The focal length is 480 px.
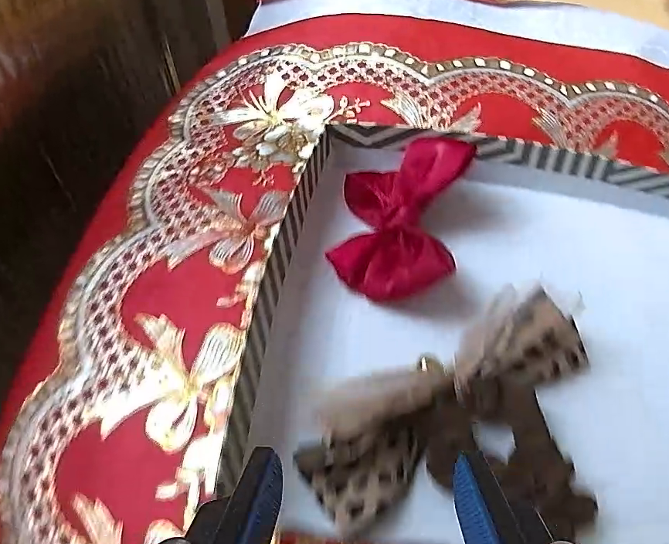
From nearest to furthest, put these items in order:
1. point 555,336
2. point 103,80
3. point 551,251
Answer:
point 555,336, point 551,251, point 103,80

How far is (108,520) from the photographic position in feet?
0.58

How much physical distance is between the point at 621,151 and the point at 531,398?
0.23 m

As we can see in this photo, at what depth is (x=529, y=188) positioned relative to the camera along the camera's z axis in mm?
285

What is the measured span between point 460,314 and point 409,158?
0.305ft

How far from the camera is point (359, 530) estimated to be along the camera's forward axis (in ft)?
0.54

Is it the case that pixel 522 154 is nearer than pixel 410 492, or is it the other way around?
pixel 410 492

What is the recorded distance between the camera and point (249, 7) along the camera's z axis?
2.193 feet

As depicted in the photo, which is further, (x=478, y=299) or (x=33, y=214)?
(x=33, y=214)

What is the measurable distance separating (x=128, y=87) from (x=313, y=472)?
1.640 ft

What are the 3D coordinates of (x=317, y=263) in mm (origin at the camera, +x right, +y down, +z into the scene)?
(-9, -5, 249)

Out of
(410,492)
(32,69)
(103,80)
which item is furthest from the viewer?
(103,80)

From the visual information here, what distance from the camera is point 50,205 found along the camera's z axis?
1.321ft

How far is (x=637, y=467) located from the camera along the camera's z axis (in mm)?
172

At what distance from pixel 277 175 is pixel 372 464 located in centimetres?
20.1

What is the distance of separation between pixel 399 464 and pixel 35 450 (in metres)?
0.18

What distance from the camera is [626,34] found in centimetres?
32.9

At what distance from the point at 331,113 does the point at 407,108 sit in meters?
0.06

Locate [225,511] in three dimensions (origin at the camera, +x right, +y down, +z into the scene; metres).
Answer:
(-0.023, 0.047, 0.085)

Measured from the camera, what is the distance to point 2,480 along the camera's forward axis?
189 millimetres

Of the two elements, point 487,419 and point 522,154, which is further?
point 522,154

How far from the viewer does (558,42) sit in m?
0.34

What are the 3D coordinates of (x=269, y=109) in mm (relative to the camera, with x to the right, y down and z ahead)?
(-50, -126, 351)
